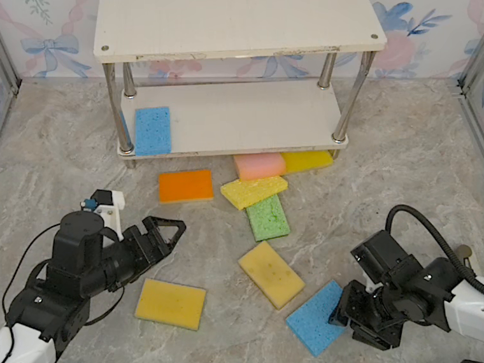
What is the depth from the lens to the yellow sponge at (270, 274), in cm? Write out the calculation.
Edge pixels: (247, 250), (294, 298)
Real size ≈ 12.1 cm
Size in the image = √((294 − 247)² + (298 − 250)²) = 67 px
Focal length ≈ 480 px
Distance from the camera = focal length × real size ÷ size in the image = 480 × 12.1 ÷ 67 = 86.7 cm
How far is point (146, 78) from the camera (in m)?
1.257
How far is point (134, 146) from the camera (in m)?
1.008
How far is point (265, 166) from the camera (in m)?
1.019
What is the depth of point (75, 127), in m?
1.135
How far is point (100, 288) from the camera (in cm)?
66.5
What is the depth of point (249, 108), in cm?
108.9
